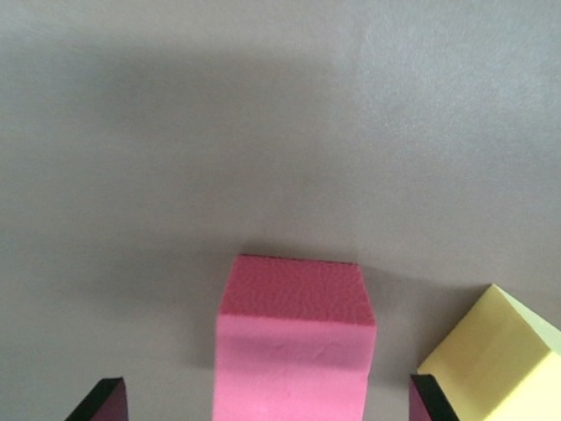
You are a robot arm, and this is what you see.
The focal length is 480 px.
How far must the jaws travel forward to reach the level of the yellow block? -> 20 mm
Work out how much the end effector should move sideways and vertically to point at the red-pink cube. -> right by 9 mm / up by 11 mm
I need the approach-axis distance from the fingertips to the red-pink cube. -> 19 mm
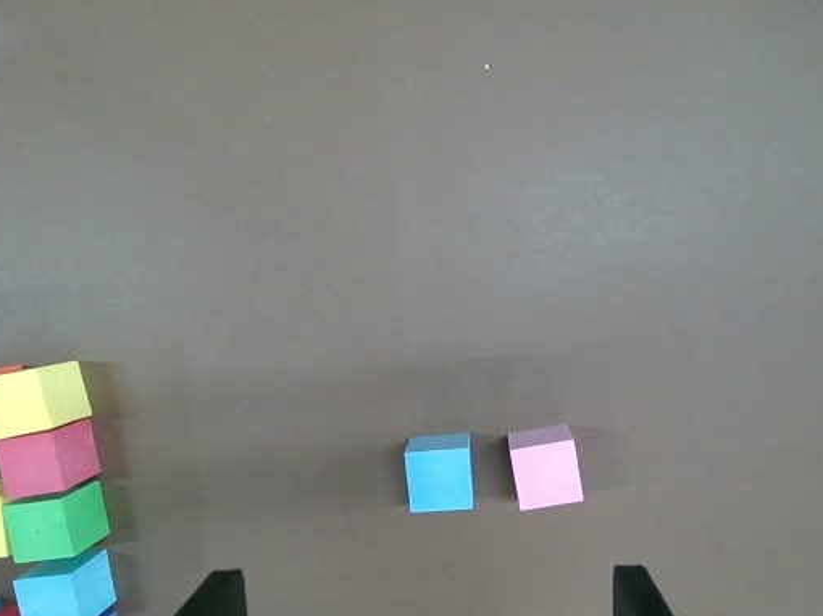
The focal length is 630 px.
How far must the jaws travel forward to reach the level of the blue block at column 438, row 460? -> 416 mm
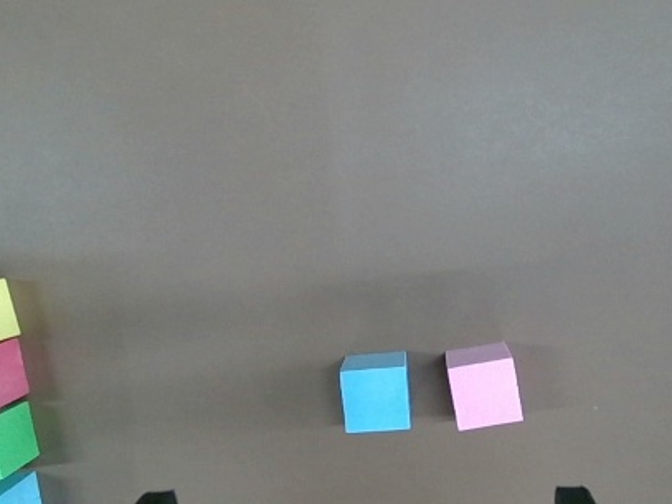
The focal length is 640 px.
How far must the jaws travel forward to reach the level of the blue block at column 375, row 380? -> 416 mm
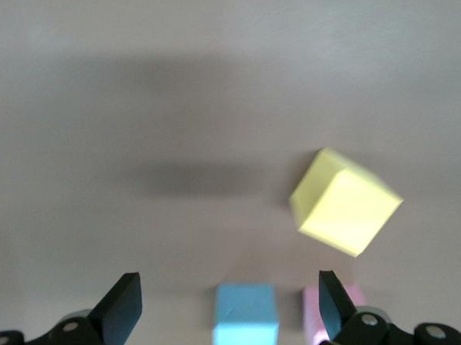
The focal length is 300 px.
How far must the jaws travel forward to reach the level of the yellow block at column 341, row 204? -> 90 mm
